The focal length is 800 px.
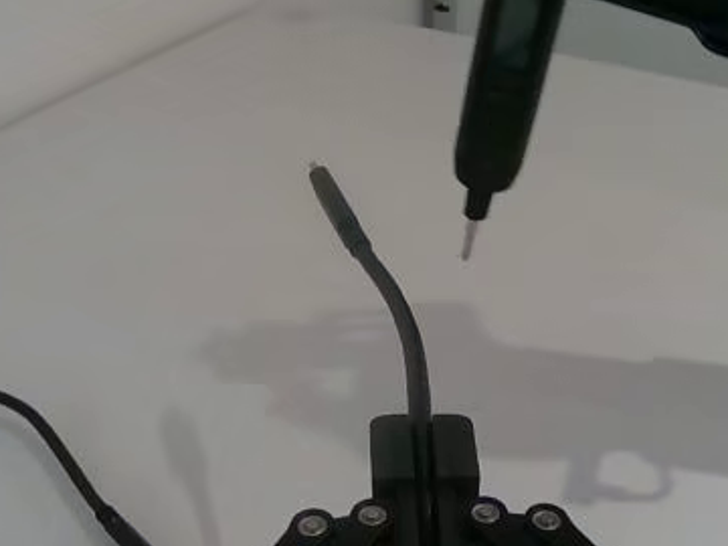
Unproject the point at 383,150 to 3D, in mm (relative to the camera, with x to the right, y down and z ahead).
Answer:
(13, -80, 540)

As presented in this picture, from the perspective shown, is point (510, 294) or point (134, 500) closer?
point (134, 500)

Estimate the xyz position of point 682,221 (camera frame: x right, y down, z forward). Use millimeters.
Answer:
(183, -29, 454)

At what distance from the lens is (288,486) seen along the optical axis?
0.293 metres

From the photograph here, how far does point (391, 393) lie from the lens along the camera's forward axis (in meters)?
0.334

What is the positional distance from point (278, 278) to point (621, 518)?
0.692ft

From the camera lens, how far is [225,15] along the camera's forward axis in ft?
2.486

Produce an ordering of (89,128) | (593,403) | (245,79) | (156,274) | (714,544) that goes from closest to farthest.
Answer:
(714,544) < (593,403) < (156,274) < (89,128) < (245,79)

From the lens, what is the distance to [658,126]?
576 millimetres

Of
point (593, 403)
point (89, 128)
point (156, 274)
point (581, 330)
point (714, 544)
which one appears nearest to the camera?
point (714, 544)

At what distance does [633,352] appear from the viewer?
353 mm

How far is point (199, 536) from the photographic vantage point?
10.80 inches

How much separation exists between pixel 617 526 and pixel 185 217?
30.1cm

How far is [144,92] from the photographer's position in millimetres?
632

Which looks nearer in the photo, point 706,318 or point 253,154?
point 706,318

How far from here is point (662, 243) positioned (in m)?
0.432

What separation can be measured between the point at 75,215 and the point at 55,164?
7.2cm

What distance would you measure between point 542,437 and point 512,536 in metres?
0.175

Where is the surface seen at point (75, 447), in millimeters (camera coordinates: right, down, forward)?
(-114, 69, 313)

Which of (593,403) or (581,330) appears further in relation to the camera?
(581,330)

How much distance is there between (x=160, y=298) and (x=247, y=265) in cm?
4.9

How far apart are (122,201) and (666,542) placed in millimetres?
360

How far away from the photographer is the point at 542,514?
143mm
